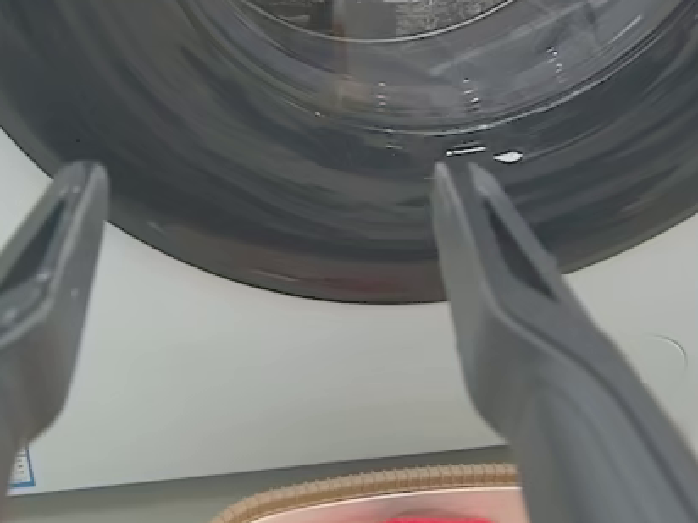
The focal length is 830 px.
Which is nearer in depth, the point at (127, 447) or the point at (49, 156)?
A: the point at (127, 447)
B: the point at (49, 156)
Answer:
B
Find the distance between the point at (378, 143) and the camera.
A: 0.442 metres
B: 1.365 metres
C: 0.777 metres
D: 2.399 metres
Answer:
A
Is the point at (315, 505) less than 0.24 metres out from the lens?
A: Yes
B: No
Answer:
B
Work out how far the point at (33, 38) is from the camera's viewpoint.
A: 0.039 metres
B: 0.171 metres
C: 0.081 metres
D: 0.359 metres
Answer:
D
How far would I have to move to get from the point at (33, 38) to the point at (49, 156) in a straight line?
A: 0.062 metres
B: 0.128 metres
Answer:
A
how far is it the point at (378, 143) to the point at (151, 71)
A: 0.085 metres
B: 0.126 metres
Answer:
B
